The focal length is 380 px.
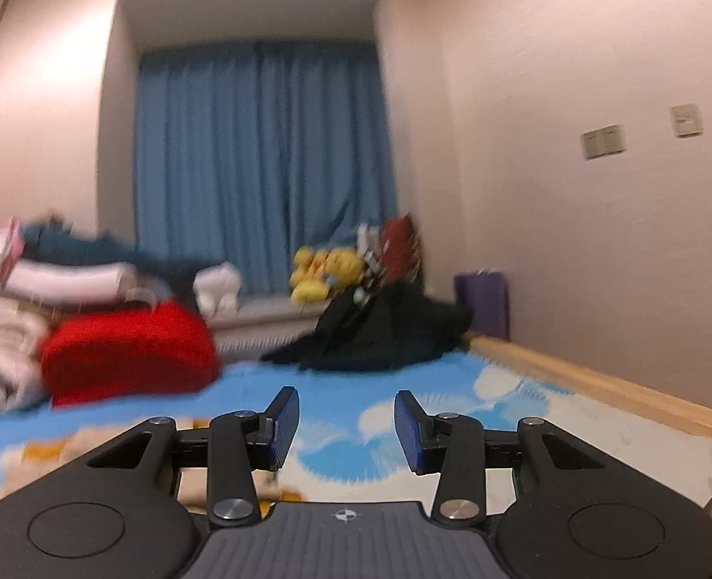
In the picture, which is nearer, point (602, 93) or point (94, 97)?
point (602, 93)

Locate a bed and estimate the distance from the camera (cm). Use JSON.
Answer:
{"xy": [607, 389], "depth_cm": 66.4}

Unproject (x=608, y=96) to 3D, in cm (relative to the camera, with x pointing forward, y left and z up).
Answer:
(88.8, -78.4, 60.8)

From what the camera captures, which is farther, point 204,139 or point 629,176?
point 204,139

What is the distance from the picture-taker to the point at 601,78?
34.97 inches

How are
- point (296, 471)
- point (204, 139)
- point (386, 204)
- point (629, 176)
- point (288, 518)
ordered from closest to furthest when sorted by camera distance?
1. point (288, 518)
2. point (296, 471)
3. point (629, 176)
4. point (204, 139)
5. point (386, 204)

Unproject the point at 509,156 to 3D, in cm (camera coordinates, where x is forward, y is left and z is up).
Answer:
(139.5, -61.9, 54.1)

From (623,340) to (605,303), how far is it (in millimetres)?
136

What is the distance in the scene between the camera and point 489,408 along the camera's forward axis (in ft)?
2.54

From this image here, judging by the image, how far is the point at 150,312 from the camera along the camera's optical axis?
1.06m

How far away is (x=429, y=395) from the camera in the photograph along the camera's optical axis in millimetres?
902

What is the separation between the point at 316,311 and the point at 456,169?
951 millimetres

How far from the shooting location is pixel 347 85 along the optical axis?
2.28m

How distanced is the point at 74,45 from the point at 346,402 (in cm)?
199.0

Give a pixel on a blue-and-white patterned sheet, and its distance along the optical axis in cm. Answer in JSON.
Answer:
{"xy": [340, 389], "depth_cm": 99.3}

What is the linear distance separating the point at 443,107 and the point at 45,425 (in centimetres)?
204.9

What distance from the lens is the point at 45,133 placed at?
119.5 cm

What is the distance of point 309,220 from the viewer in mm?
2305

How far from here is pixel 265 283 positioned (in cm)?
221.6
